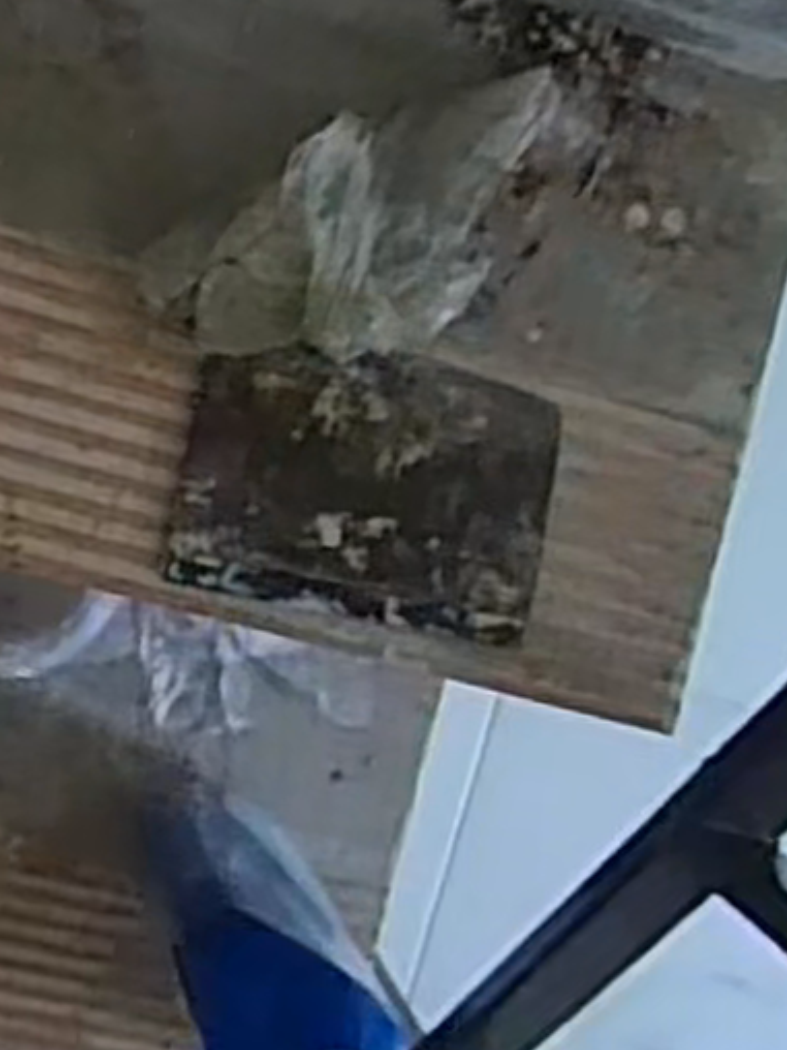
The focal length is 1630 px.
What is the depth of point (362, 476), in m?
0.510
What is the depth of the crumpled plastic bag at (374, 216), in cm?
50.1
